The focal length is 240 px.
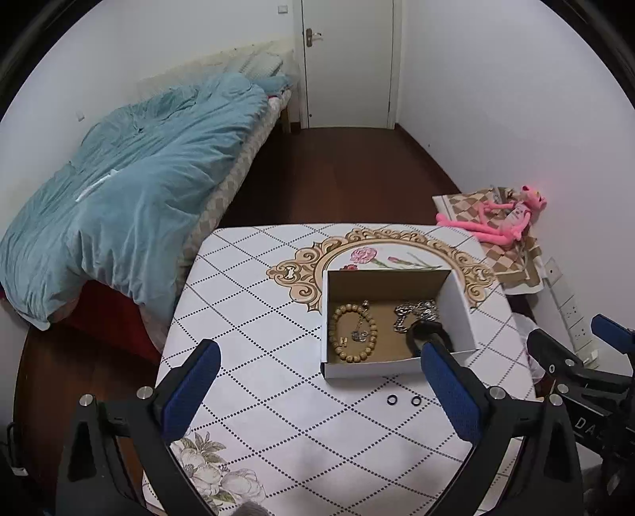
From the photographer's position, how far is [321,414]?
0.255 metres

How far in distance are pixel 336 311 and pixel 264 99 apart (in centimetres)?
115.7

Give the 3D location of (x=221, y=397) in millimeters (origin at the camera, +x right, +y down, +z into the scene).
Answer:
(-127, 164, 265)

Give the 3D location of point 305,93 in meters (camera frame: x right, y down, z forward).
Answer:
(-0.130, -1.617, 1.811)

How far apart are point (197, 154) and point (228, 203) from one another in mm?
167

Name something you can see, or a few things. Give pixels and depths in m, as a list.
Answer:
- worktop (254,318): 0.341 m

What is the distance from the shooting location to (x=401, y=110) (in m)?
1.848

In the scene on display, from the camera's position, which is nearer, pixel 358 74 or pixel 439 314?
pixel 439 314

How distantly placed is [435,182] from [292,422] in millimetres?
1616

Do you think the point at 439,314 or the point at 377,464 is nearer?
the point at 377,464

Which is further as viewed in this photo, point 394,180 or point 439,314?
point 394,180

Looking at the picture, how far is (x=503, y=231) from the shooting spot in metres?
0.722

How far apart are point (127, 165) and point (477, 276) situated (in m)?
1.018

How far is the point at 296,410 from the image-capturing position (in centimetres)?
25.8

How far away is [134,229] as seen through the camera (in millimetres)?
305

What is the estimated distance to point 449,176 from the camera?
131.9cm

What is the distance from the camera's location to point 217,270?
1.314 ft

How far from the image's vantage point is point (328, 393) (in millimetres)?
271
